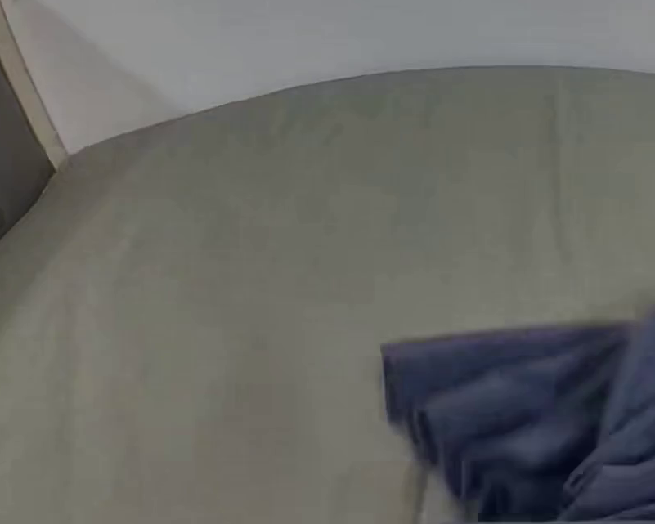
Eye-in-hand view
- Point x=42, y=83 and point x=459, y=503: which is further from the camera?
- Point x=42, y=83 is the more distant one.
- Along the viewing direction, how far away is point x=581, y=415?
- It's 6.1 inches away.
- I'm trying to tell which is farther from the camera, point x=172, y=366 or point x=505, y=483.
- Farther: point x=172, y=366
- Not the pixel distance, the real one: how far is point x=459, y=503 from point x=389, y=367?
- It comes to 2.8 inches.
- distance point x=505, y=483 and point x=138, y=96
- Estimated: 28.2 inches.
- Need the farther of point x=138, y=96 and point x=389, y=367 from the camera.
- My answer is point x=138, y=96.
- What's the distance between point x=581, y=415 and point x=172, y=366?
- 8.3 inches
